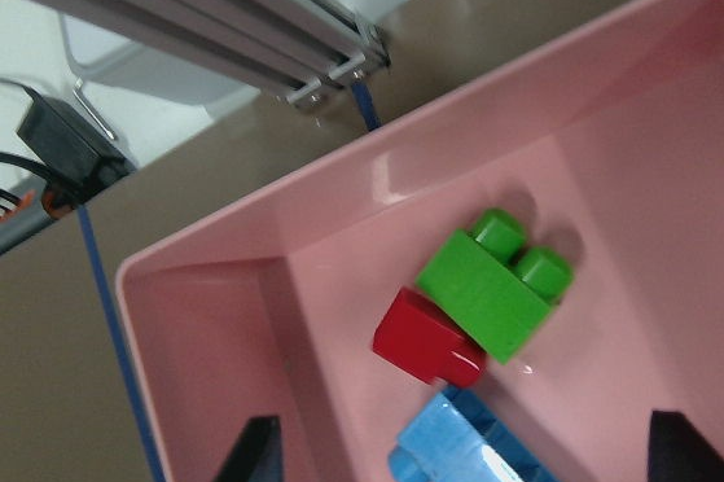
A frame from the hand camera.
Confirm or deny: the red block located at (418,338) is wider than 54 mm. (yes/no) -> No
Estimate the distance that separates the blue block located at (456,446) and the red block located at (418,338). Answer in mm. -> 56 mm
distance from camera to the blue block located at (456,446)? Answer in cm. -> 30.3 cm
